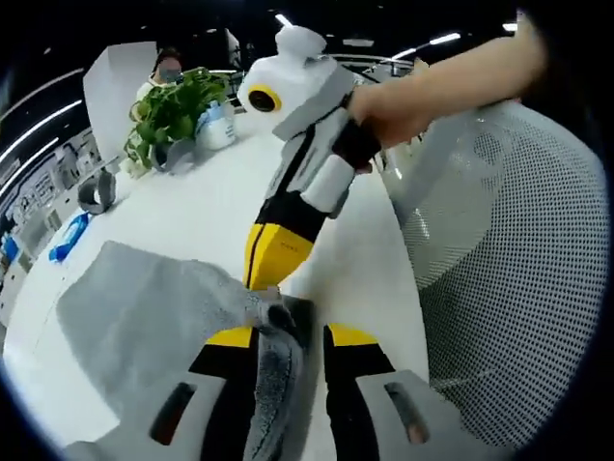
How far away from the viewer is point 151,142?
0.437 metres

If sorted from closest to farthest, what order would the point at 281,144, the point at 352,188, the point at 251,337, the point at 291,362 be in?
the point at 251,337, the point at 291,362, the point at 352,188, the point at 281,144

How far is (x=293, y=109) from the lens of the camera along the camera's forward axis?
0.127 meters

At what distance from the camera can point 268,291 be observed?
0.124 meters

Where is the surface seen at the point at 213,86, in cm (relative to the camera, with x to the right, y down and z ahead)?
(-31.0, -49.1, 51.4)

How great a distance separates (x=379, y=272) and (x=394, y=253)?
31 millimetres

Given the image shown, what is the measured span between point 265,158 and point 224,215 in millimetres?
215

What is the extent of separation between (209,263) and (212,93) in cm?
61.7

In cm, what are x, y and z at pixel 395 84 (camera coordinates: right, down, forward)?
(7.5, -12.2, 12.7)

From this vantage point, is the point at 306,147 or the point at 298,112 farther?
the point at 306,147

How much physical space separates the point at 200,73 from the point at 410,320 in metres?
0.773

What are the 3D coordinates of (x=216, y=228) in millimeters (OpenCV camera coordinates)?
(-119, -3, 252)

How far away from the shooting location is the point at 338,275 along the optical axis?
0.184m

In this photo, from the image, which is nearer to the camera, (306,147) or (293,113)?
(293,113)

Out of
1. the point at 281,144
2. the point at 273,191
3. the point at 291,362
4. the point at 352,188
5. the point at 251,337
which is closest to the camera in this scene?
the point at 251,337

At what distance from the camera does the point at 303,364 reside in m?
0.123

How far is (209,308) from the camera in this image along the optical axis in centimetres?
15.3

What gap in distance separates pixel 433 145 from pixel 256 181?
0.291 m

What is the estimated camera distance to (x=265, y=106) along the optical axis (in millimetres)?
131

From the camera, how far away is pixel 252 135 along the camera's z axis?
0.641 m

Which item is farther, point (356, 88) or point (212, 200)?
point (212, 200)

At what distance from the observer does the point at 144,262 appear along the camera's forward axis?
0.679ft

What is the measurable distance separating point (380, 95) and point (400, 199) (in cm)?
16.4
